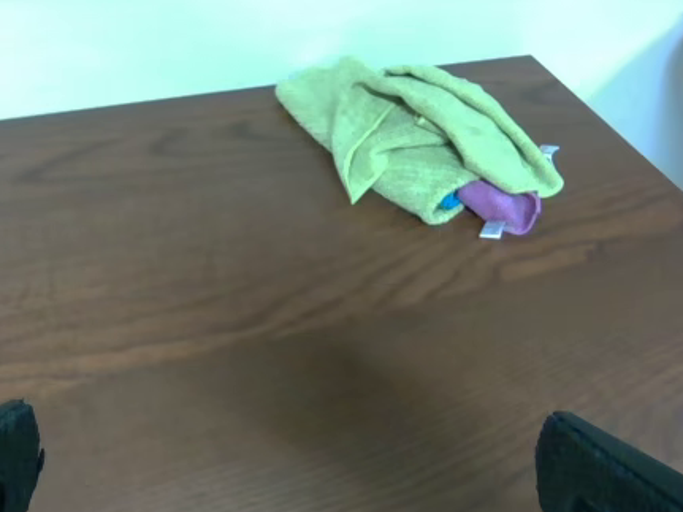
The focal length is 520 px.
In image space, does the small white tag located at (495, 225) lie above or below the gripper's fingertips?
above
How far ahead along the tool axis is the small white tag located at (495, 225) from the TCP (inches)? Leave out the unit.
15.3
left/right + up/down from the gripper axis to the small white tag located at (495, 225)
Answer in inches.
7.8 right, then 4.0 down
